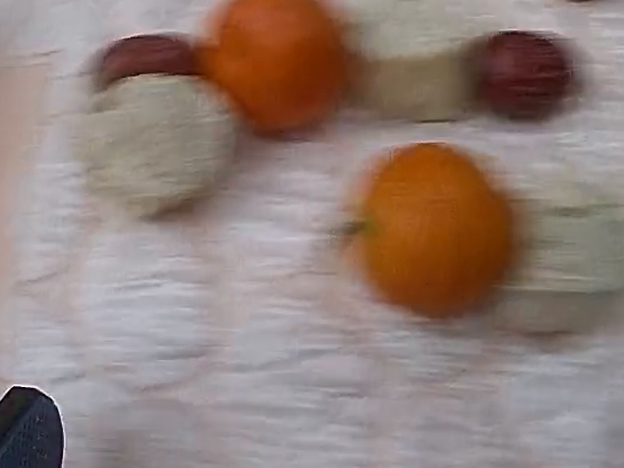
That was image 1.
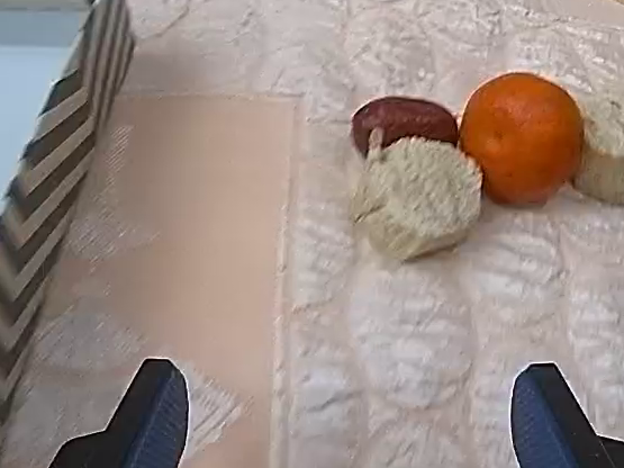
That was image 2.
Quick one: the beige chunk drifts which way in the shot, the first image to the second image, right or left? right
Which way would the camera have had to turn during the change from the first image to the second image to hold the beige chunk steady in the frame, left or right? right
